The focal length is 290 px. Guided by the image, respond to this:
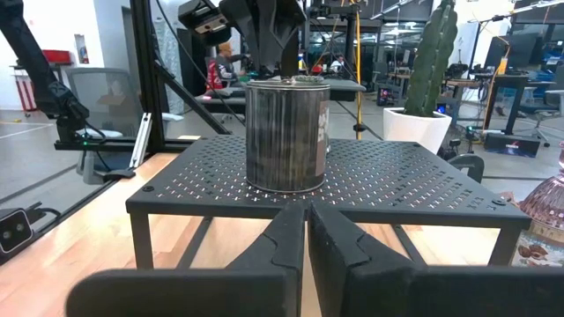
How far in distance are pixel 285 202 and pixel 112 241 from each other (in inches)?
12.01

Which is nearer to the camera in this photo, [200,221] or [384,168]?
[384,168]

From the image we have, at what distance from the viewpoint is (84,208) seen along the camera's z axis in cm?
48.9

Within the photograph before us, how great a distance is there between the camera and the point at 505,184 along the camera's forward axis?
2842mm

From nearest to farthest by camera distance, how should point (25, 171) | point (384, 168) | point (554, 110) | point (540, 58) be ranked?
point (384, 168)
point (25, 171)
point (540, 58)
point (554, 110)

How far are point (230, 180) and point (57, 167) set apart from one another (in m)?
3.390

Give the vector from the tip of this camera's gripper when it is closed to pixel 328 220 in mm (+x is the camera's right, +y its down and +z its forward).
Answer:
(4, -1, -25)

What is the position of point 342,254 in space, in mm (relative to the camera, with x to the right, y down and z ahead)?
(15, 23, 70)

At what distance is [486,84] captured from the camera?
371.8 centimetres

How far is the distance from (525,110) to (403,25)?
2.309m

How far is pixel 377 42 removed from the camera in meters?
4.819

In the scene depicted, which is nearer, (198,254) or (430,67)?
(198,254)

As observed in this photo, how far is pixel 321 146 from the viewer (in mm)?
253

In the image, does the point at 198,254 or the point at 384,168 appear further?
the point at 198,254

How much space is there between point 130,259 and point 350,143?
0.336m

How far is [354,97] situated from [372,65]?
4241mm

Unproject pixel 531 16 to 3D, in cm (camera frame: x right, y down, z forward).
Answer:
(324.9, -185.4, 366.2)

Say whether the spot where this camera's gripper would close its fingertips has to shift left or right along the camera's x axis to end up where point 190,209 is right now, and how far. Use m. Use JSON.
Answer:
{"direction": "left", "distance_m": 0.082}

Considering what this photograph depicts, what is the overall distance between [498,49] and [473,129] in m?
1.086

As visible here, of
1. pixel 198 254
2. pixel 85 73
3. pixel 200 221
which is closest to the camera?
pixel 198 254

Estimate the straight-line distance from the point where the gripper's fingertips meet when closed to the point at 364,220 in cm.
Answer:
13.3

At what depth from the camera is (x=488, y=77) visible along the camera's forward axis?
3633mm

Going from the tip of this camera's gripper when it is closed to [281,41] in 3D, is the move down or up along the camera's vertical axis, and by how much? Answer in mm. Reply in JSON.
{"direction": "up", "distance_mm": 132}

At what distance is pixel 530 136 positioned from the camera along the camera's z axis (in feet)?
13.176

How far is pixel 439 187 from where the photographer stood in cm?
26.8

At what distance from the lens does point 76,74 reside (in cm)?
155.7

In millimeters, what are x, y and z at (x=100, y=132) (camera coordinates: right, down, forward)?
(-518, -80, 824)
